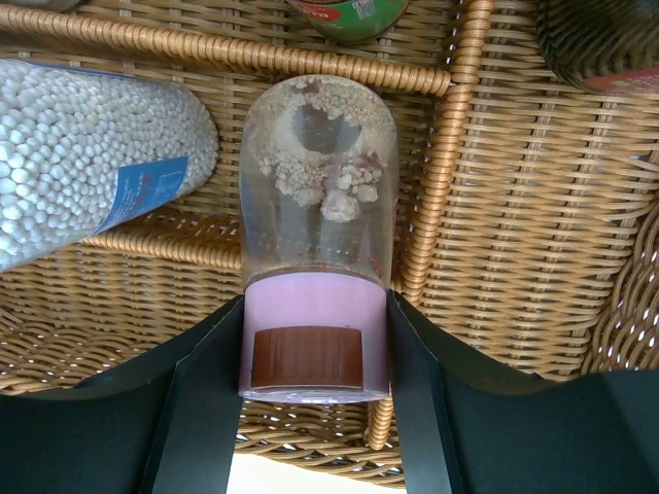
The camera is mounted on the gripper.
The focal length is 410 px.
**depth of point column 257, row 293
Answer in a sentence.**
The range from the camera to point column 257, row 293 is 121 millimeters.

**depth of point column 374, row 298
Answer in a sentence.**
The range from the camera to point column 374, row 298 is 120 millimeters.

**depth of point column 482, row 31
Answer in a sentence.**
The range from the camera to point column 482, row 31 is 133 millimeters.

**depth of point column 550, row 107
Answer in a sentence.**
The range from the camera to point column 550, row 107 is 186 millimeters.

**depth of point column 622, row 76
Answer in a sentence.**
The range from the camera to point column 622, row 76 is 129 millimeters.

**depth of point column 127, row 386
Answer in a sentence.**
The range from the camera to point column 127, row 386 is 68 millimeters.

